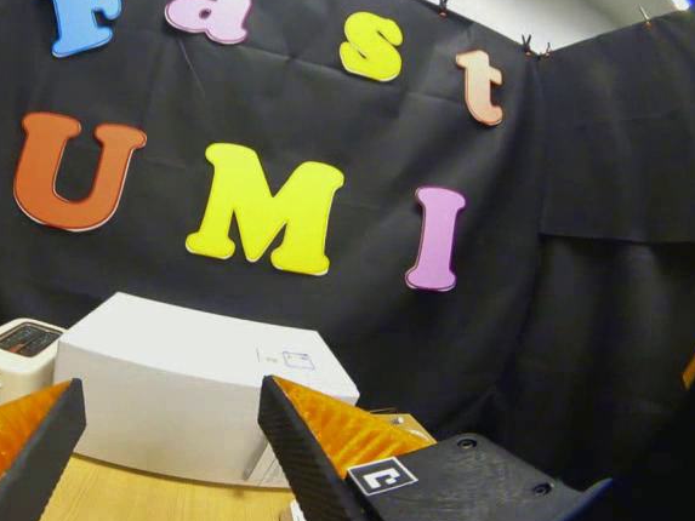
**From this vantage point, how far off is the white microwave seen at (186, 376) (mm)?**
402 millimetres

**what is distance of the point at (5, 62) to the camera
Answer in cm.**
52.4 centimetres

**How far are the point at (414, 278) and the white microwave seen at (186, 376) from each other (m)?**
0.667 metres

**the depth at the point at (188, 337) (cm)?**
51.3 centimetres

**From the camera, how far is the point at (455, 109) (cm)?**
99.4 centimetres

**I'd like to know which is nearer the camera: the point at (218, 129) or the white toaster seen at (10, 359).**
the white toaster seen at (10, 359)

